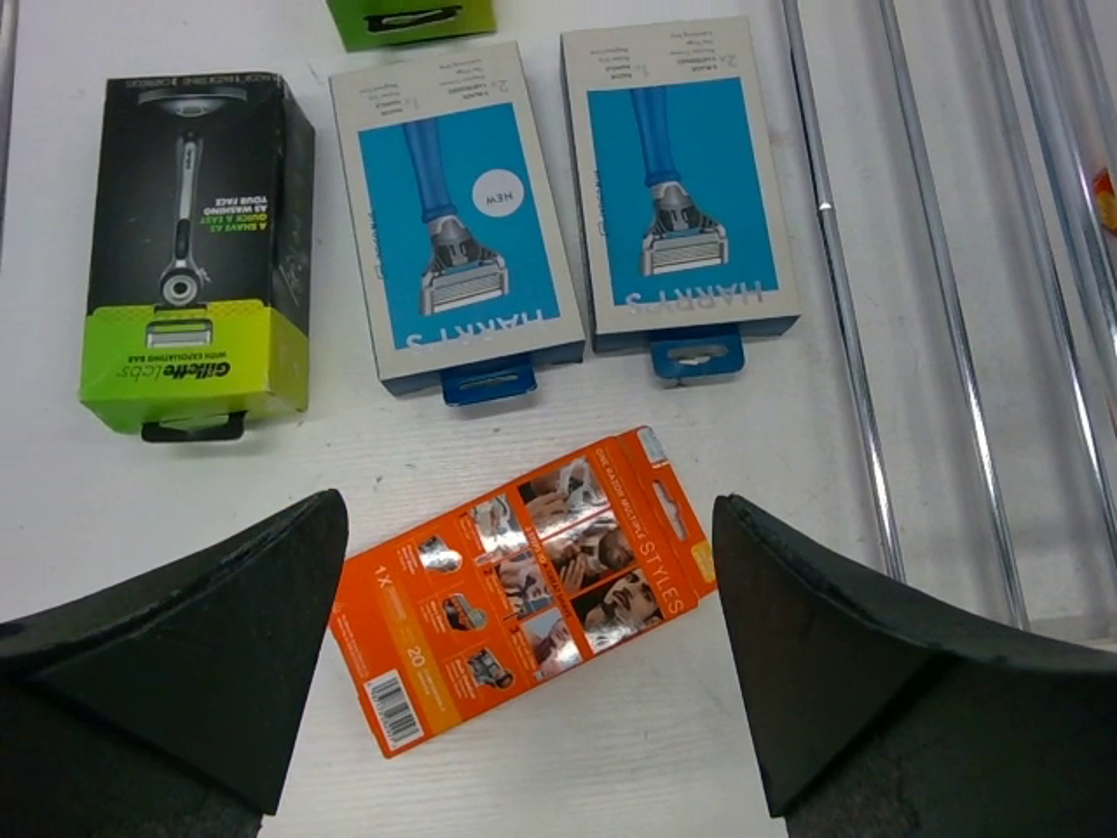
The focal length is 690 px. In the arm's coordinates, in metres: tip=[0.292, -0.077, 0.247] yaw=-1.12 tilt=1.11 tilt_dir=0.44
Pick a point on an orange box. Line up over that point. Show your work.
Orange box: at (583, 554)
Spot straight below the gripper: (548, 551)
Offset right in the picture ≈ 0.018 m
Offset up in the picture ≈ -0.001 m
Picture right, in the arm's axes = (cos(yaw), sin(yaw)) = (cos(-1.12), sin(-1.12)) = (0.436, -0.900)
Picture up, in the arm's axes = (-sin(yaw), cos(yaw)) = (0.900, 0.436)
Move = offset right × picture right + offset up × picture up = 0.018 × (0.436, -0.900) + (-0.001) × (0.900, 0.436) = (0.007, -0.017) m
New position = tip + move = (0.292, -0.077) + (0.007, -0.017) = (0.299, -0.094) m
Length of the move = √(0.007² + (-0.017)²) = 0.018 m
Lined up to begin with (within 0.02 m)? 0.018 < 0.02, so yes
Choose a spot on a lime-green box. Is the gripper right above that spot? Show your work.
Lime-green box: at (402, 27)
Spot straight below the gripper: (548, 551)
Offset right in the picture ≈ -0.092 m
Offset up in the picture ≈ 0.313 m
Picture right, in the arm's axes = (cos(yaw), sin(yaw)) = (cos(-1.12), sin(-1.12)) = (0.436, -0.900)
Picture up, in the arm's axes = (-sin(yaw), cos(yaw)) = (0.900, 0.436)
Move = offset right × picture right + offset up × picture up = -0.092 × (0.436, -0.900) + 0.313 × (0.900, 0.436) = (0.242, 0.219) m
New position = tip + move = (0.292, -0.077) + (0.242, 0.219) = (0.534, 0.142) m
Length of the move = √(0.242² + 0.219²) = 0.326 m
Lined up (within 0.02 m)? 0.326 ≥ 0.02, so no
